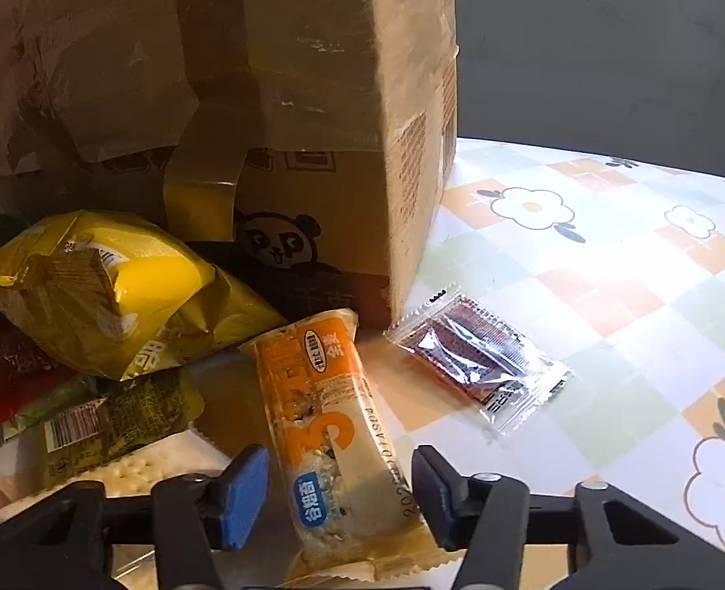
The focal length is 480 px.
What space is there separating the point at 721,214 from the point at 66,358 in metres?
0.43

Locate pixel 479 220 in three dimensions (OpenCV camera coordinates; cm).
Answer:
(7.4, -4.8, 30.4)

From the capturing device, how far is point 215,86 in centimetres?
16.7

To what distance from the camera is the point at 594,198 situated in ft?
1.05

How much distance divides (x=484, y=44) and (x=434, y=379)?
1.29m

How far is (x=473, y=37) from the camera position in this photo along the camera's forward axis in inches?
47.79

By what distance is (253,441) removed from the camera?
19.3cm

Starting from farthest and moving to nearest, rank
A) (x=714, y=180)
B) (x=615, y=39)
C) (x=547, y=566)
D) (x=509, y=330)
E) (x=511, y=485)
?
(x=615, y=39), (x=714, y=180), (x=509, y=330), (x=547, y=566), (x=511, y=485)

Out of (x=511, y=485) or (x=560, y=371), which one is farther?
(x=560, y=371)

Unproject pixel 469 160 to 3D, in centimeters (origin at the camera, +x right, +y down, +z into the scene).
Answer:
(8.5, -10.8, 37.5)

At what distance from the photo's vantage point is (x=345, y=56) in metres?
0.15

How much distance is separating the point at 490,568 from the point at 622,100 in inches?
59.18

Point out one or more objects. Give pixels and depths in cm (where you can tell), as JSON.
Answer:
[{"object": "orange snack bar", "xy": [335, 421], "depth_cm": 13.4}, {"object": "small green packet", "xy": [118, 421], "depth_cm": 19.9}, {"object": "yellow bag", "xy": [112, 290], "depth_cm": 13.3}, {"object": "taped cardboard box", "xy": [223, 73], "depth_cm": 16.2}, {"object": "checked flower tablecloth", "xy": [669, 323], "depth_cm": 22.3}, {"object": "clear dark-snack packet", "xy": [479, 356]}]

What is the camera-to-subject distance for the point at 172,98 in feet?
0.57

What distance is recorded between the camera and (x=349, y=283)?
0.715 ft

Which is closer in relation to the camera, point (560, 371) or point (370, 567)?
point (370, 567)

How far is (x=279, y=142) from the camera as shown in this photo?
177 millimetres

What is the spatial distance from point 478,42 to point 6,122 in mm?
1299
